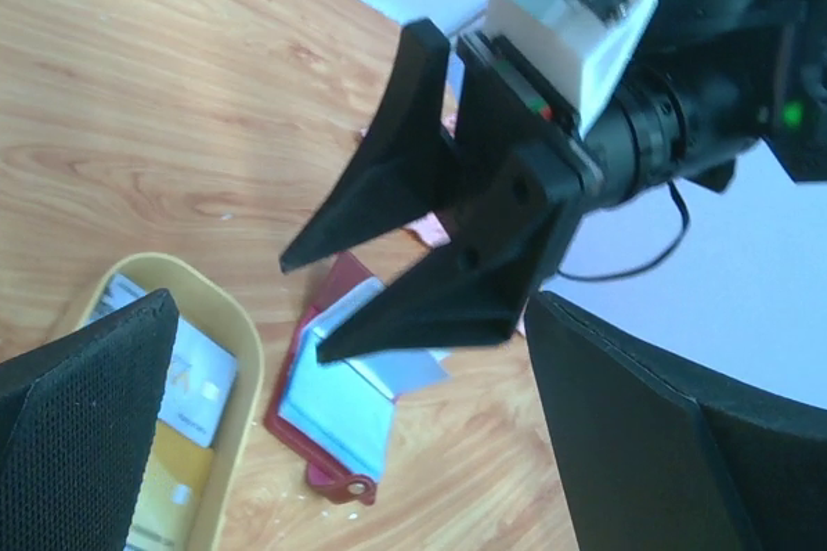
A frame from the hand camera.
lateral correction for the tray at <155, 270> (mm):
left 108
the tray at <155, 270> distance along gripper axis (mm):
102
